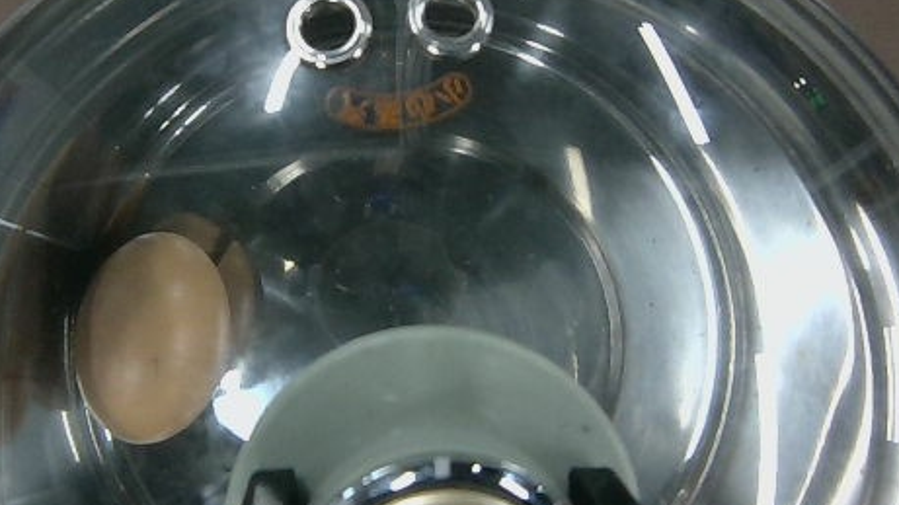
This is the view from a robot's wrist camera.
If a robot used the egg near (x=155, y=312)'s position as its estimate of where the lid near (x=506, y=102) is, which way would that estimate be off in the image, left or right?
Left.
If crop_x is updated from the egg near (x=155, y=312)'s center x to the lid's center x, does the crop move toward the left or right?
Right.
